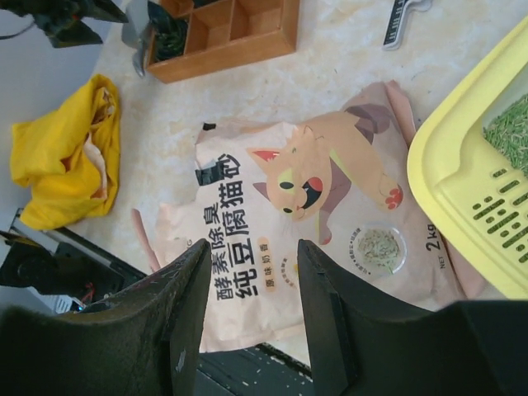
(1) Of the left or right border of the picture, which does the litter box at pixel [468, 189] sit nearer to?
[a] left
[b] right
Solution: b
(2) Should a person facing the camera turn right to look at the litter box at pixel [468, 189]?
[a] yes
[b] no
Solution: b
